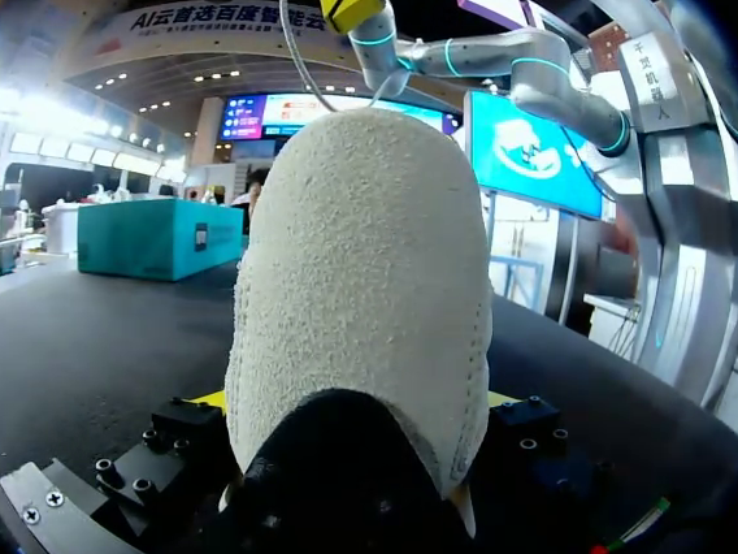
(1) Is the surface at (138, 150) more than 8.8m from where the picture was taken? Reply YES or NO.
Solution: NO
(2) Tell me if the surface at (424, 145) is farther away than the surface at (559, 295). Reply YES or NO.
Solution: NO
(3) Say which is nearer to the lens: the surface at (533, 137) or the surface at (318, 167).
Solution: It looks like the surface at (318, 167) is nearer.
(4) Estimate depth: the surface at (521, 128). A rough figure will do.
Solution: Estimated at 1.4m.
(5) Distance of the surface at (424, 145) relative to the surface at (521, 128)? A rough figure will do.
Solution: They're about 1.8m apart.
